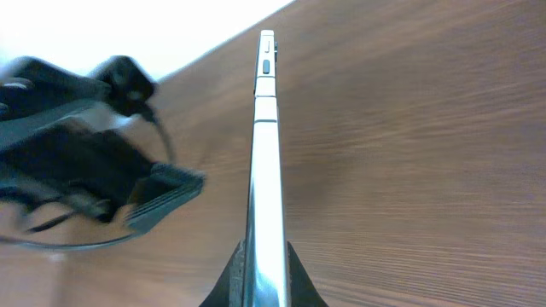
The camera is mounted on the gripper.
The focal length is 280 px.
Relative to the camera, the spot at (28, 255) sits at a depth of 30 in.
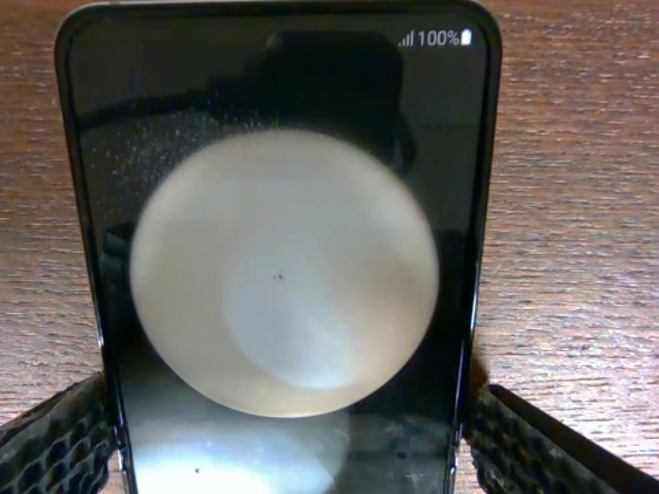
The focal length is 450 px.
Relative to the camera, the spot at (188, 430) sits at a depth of 3 in.
